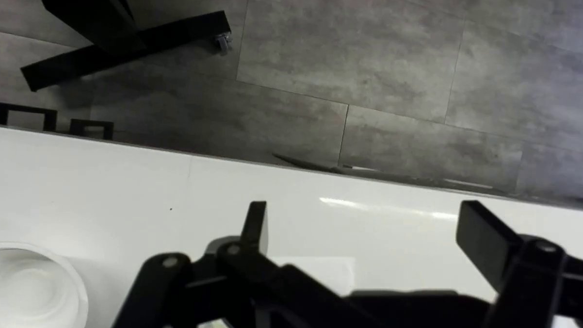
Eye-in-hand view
**What's the distance to the spot at pixel <106, 112> from the camera position? Report lengths in cm.**
126 centimetres

**In the actual world, the spot at pixel <566, 73> is how far from the spot at pixel <541, 146>? Report lengths in cm.**
36 centimetres

**Which is more close to camera, the spot at pixel <574, 220> or the spot at pixel <566, 73>?**
the spot at pixel <574, 220>

